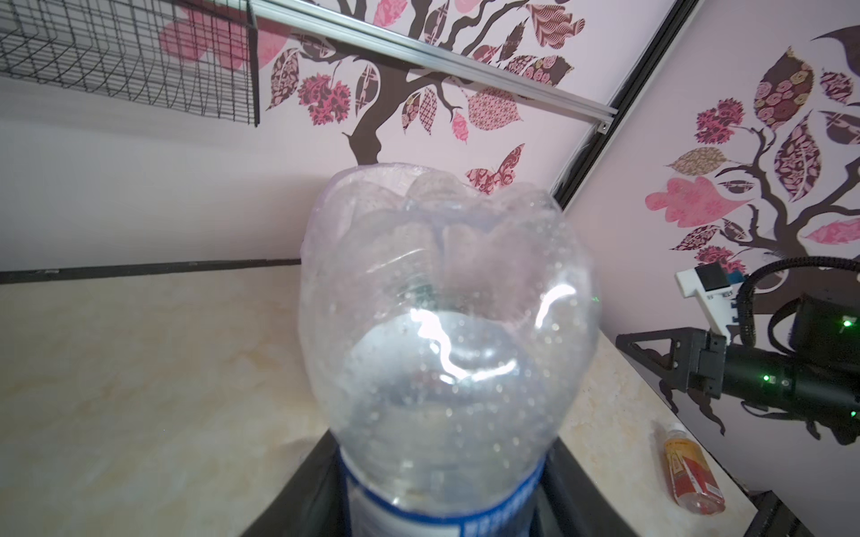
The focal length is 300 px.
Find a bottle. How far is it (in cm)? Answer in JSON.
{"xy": [697, 493], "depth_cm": 49.4}
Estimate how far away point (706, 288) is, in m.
0.364
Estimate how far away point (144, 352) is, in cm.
42.2
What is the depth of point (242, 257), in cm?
61.4
